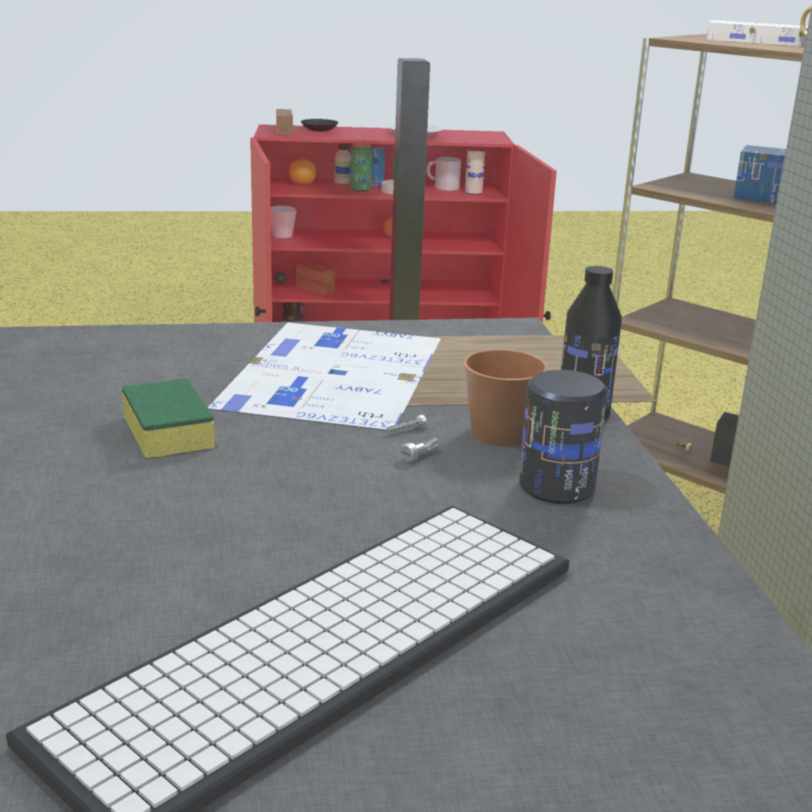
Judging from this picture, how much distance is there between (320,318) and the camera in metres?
3.542

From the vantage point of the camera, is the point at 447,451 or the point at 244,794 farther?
the point at 447,451

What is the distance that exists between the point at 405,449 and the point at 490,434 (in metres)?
0.099

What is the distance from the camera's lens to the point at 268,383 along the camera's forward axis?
1.249m

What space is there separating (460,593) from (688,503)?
296 mm

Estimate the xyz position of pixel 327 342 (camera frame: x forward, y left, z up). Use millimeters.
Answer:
(1384, 101, 82)

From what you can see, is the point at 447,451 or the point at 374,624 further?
the point at 447,451

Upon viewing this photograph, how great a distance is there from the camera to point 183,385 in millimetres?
1145

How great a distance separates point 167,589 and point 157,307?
3.458 m

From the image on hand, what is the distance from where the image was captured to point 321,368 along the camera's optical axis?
4.265ft

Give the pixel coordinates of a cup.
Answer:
(499, 395)

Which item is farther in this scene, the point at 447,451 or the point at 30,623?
the point at 447,451

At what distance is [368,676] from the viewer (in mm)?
742

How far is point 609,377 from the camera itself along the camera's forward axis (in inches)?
45.96

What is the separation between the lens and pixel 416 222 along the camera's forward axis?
9.410 ft

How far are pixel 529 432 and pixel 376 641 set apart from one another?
301mm

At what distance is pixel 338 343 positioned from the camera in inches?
54.32

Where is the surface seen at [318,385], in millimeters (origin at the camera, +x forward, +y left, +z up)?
(1251, 102, 24)
